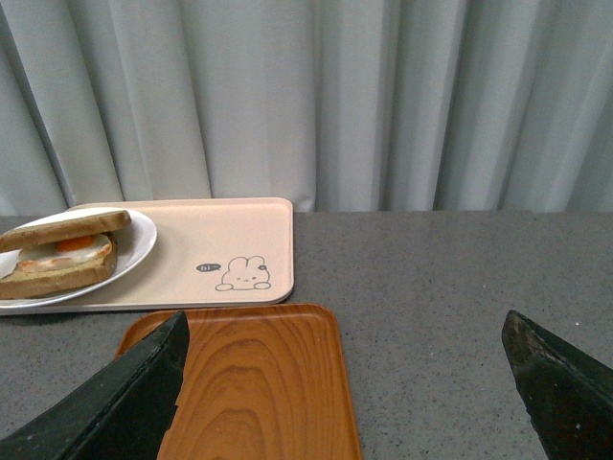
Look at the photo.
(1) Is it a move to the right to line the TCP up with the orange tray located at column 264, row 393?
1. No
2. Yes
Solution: 1
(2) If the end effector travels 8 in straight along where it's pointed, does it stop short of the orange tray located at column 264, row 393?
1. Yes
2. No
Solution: 2
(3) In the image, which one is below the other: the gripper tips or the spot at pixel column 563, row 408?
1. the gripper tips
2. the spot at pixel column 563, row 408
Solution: 2
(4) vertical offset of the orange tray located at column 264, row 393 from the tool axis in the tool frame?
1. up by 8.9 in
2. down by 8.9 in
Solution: 2
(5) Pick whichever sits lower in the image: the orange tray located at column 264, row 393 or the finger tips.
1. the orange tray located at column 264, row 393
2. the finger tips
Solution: 1
